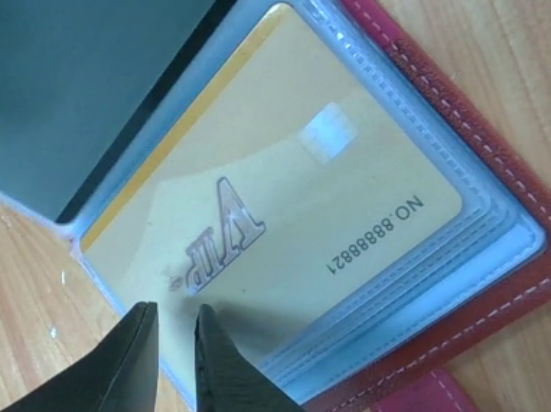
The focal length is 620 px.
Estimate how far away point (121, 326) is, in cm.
12.6
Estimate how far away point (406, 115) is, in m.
0.116
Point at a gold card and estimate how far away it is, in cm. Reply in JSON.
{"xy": [286, 195], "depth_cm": 13.1}
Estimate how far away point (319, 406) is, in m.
0.149
